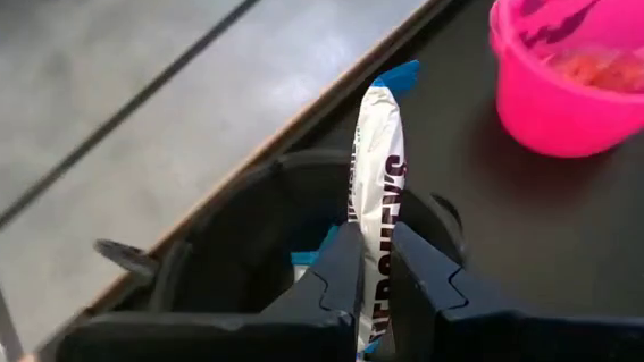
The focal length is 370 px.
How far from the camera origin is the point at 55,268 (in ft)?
4.65

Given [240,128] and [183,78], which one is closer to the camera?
[240,128]

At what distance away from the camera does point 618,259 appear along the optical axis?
0.28 metres

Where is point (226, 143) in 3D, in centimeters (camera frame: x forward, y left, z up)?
(143.2, 37.1, 14.6)

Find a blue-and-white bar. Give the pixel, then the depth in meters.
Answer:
(378, 166), 0.092 meters

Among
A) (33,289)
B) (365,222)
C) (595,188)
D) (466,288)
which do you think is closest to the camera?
(466,288)

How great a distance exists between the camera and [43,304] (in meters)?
1.37

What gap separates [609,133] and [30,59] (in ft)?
8.12

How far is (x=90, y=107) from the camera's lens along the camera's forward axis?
1684mm

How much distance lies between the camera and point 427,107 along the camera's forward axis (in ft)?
1.19

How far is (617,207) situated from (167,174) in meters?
1.43

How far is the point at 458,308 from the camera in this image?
0.06 metres

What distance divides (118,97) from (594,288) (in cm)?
184.7

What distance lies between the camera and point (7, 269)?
147.5 cm

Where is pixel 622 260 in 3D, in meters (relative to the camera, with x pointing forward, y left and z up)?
(0.278, -0.230, -0.061)

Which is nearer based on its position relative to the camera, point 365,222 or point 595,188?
point 365,222

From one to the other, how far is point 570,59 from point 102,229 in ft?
5.14

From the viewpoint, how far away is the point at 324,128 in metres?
0.37
